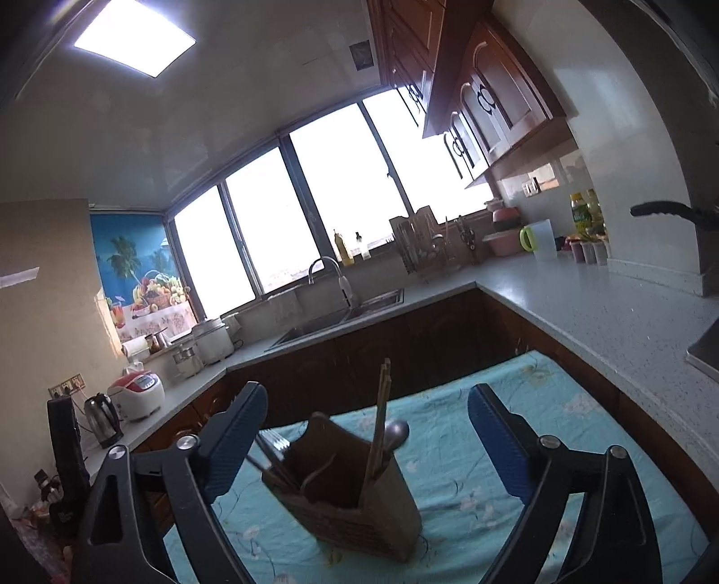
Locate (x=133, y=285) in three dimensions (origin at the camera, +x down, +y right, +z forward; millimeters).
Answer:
(-178, -1753, 1538)

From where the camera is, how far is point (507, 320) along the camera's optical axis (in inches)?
33.09

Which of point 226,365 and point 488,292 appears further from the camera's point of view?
point 226,365

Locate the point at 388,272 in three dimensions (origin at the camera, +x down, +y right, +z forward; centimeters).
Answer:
(-22.8, 14.8, 176.1)

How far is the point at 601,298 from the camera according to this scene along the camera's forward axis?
0.467 m

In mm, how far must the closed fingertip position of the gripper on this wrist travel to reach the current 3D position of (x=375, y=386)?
1262

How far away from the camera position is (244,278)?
210.4cm

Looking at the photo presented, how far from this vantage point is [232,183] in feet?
6.468

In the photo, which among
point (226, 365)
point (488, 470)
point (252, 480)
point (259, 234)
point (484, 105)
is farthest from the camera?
point (259, 234)

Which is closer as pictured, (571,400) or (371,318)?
(571,400)

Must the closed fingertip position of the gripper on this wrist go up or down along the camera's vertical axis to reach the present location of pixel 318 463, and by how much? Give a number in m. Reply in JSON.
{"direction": "down", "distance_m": 0.145}

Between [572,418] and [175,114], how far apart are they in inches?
80.26

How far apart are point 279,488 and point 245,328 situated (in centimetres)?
191.1

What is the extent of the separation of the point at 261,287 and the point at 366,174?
1.186 meters

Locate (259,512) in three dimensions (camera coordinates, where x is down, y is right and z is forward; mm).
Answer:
(350, -183, 355)

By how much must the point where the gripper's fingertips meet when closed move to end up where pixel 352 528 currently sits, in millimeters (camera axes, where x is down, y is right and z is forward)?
(189, -15, 88)

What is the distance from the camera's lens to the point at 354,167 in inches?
71.73

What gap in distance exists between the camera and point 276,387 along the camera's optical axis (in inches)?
55.82

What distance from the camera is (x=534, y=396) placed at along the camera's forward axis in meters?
0.396

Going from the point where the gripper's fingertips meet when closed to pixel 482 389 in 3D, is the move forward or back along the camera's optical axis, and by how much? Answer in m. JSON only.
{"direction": "back", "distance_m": 0.028}

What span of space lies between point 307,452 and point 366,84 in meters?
2.205

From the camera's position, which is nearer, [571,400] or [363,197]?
[571,400]

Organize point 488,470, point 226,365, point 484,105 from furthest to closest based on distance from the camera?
point 226,365 → point 484,105 → point 488,470

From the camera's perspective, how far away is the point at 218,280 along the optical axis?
2.143 m

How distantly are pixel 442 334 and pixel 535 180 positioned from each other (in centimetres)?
95.9

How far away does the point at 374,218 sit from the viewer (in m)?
1.871

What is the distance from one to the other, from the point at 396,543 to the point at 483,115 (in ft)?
4.254
